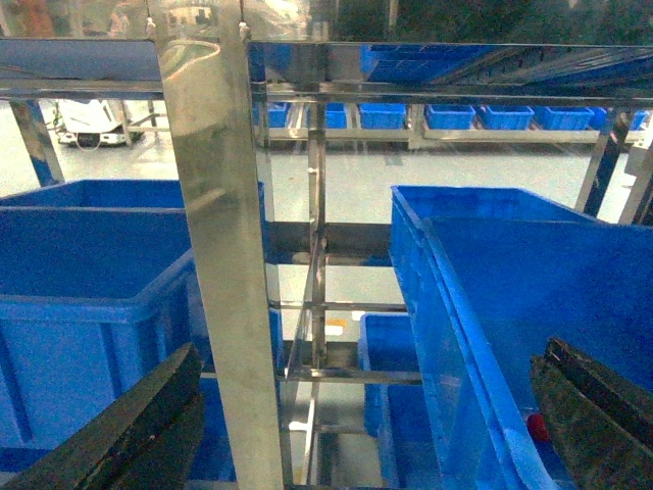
What's the approach distance from the fingertips to the shelf post at (219,256)?
Answer: 10.8 cm
Exercise: find the lateral displacement from the fingertips to the shelf post at (219,256).
Answer: 6.7 cm left
